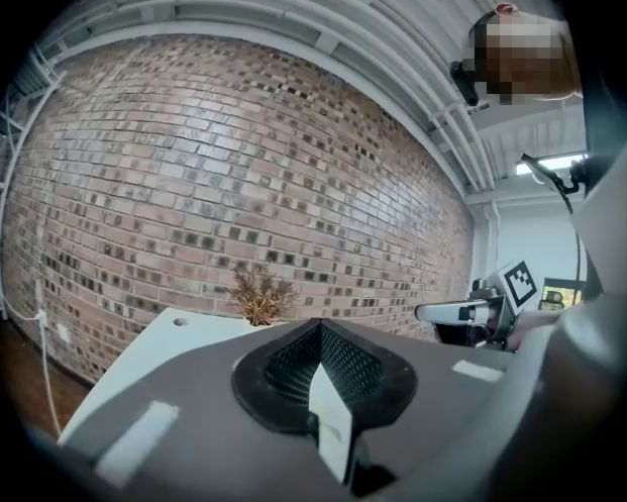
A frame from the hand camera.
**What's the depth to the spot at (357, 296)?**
About 83.1 centimetres

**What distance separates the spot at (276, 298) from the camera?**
About 45.9 centimetres

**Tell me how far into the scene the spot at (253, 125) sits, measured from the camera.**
About 54.7 centimetres

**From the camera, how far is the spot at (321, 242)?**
About 71.8 centimetres

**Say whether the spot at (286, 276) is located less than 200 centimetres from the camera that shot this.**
Yes

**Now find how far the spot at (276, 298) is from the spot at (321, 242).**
About 35.6 centimetres

